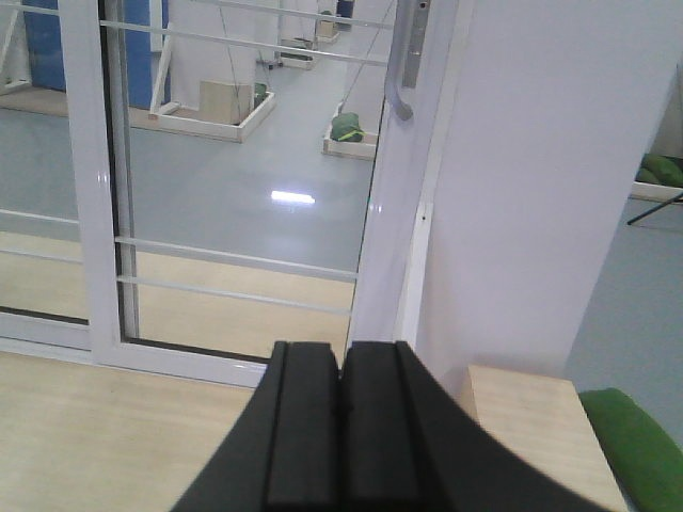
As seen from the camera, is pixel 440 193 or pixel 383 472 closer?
pixel 383 472

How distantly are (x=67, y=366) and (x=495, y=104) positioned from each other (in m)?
1.207

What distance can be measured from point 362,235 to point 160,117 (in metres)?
0.508

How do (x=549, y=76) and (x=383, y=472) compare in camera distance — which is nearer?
(x=383, y=472)

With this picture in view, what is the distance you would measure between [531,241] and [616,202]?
0.182 meters

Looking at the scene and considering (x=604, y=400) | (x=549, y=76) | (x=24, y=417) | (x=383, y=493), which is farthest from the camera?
(x=604, y=400)

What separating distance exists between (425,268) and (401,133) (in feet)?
1.016

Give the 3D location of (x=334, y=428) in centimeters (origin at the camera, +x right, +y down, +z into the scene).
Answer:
(-0.1, 3.1, 8.7)

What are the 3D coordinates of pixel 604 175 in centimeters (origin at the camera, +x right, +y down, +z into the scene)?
(53.9, -13.3, 107.7)

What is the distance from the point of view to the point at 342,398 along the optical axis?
0.315 ft

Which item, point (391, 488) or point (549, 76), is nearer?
point (391, 488)

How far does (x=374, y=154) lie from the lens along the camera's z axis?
1.122 m

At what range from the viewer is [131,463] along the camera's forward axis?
1.112 meters

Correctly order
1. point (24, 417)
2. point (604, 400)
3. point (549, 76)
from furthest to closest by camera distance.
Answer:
1. point (604, 400)
2. point (24, 417)
3. point (549, 76)

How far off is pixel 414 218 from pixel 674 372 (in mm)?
1109

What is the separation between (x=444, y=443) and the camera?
0.262ft

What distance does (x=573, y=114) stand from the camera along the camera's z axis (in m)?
1.036

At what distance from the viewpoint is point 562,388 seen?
1.162m

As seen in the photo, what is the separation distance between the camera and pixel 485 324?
1229 millimetres

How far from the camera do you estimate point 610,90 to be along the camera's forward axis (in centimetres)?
101.2

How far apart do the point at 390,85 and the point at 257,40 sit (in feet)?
0.930

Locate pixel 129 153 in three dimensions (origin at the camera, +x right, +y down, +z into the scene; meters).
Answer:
(-0.466, -0.197, 1.183)

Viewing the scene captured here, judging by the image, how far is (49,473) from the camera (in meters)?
1.069
